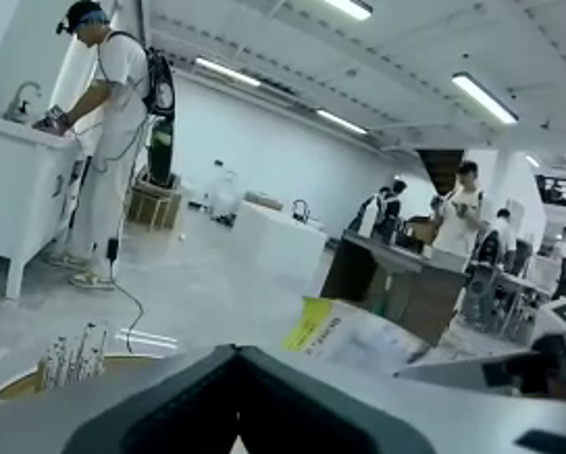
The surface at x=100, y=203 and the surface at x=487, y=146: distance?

~18.7 feet

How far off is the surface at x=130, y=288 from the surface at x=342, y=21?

~12.0 feet

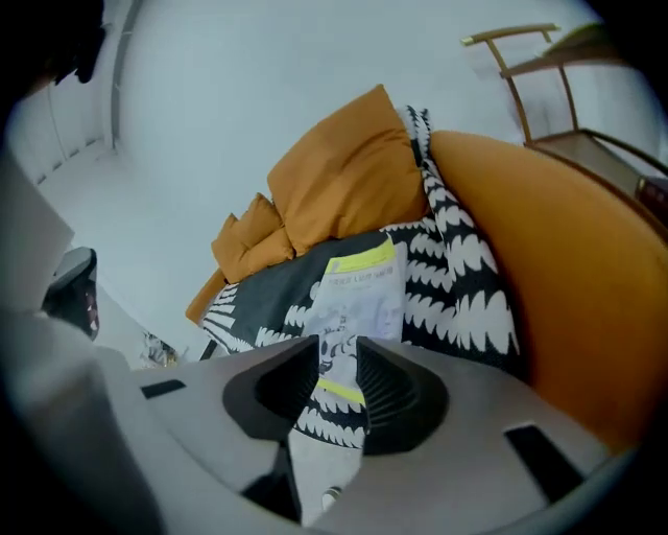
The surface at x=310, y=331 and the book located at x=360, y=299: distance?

~0.4 feet

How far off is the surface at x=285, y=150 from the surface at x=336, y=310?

~2.2 feet

